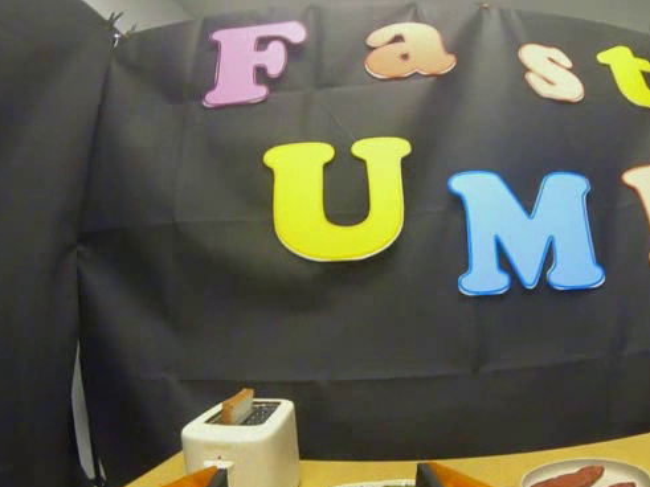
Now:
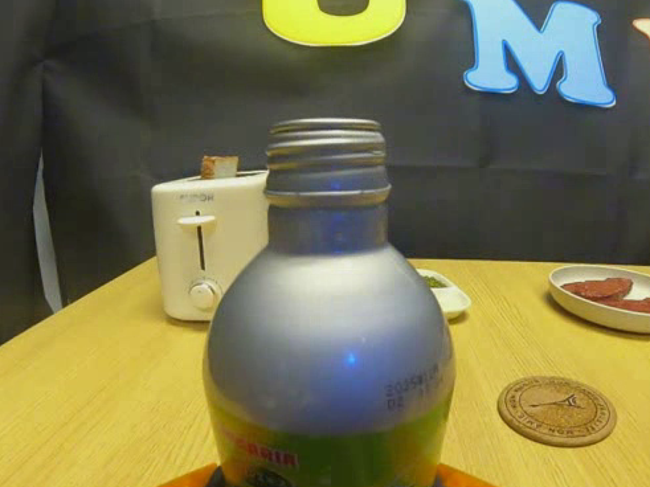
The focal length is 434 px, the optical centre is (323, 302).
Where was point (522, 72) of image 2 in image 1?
[513, 268]
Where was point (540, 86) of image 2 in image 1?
[531, 280]
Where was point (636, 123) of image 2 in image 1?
[625, 294]
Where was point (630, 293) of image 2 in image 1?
[597, 482]
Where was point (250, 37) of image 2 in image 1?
[265, 248]
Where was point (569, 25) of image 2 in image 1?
[559, 201]
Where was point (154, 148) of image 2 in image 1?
[181, 354]
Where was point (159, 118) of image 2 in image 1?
[185, 323]
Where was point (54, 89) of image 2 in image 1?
[88, 277]
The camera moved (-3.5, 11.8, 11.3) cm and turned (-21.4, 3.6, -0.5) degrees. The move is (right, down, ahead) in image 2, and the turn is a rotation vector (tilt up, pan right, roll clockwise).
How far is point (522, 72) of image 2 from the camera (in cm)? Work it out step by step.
In image 1: (513, 268)
Lens distortion: too large to triangulate
Depth ≈ 62.8 cm
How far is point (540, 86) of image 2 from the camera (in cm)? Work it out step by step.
In image 1: (531, 280)
Lens distortion: too large to triangulate
Depth ≈ 63.3 cm
